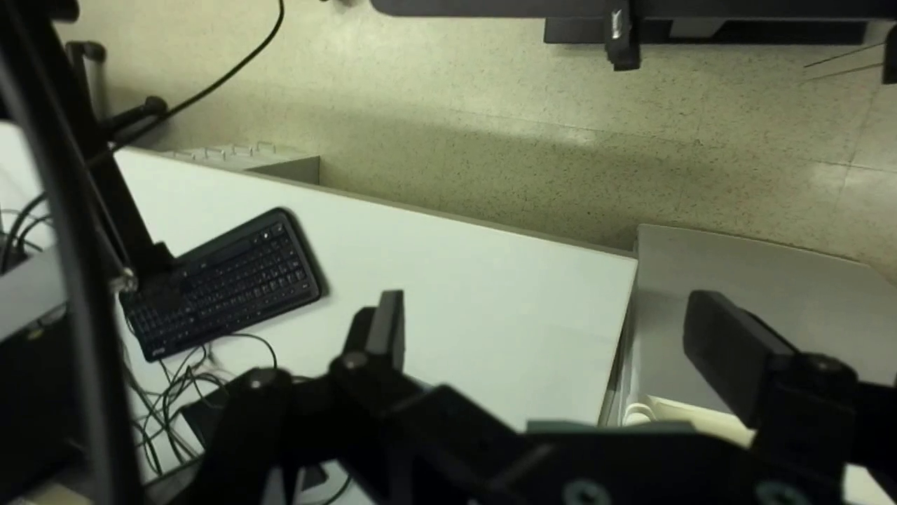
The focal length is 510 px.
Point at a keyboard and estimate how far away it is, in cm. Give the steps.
Location: (231, 285)
Edges: (200, 245), (240, 330)
Size in the image = sqrt((240 - 200)^2 + (330 - 245)^2) = 94 px
Actual size ≈ 16.4 cm
Depth = focal length * actual size / size in the image = 510 * 16.4 / 94 = 89.0 cm
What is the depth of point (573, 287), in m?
0.69
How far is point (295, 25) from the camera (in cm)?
165.0
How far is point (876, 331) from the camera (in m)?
0.79
